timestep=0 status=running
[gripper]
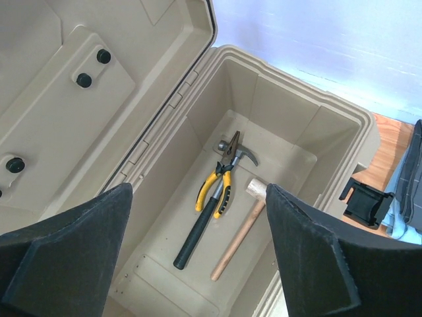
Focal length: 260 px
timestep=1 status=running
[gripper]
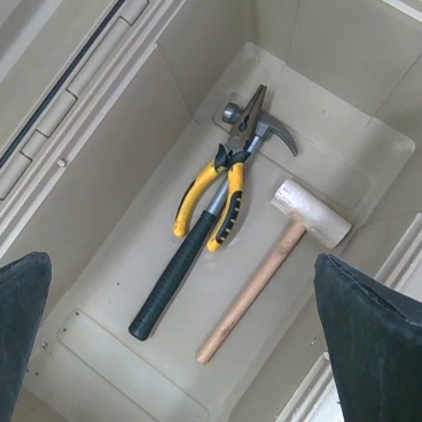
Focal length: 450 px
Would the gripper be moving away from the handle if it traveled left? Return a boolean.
false

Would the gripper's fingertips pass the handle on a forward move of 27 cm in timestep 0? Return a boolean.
true

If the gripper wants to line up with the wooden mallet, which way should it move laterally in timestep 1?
right

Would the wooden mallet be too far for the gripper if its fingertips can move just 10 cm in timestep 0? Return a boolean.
true

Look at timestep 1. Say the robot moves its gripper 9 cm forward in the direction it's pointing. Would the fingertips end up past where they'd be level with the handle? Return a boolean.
false

